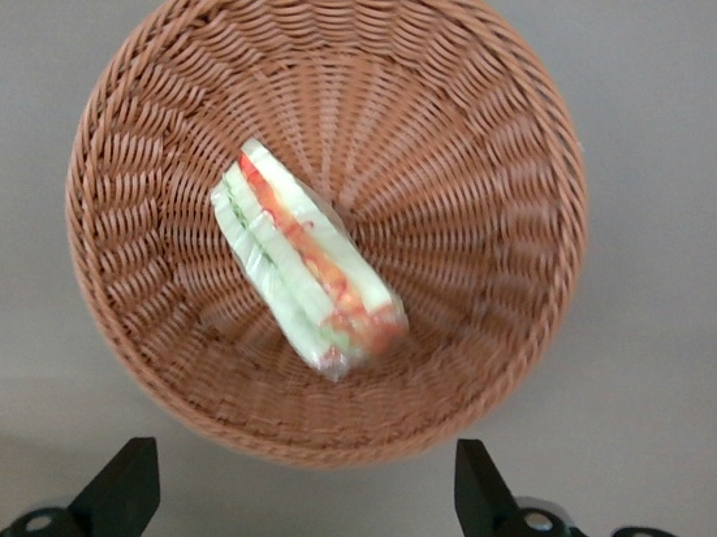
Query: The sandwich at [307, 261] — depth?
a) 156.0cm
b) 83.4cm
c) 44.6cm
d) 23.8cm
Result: d)
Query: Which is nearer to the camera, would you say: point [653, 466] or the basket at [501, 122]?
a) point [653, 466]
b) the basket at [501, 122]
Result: b)
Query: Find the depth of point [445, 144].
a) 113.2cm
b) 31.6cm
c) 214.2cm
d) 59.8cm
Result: b)
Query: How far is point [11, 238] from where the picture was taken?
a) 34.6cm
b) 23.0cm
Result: a)
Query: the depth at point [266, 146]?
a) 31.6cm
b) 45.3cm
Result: a)
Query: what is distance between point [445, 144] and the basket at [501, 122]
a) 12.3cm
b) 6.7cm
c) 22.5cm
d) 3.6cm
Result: d)
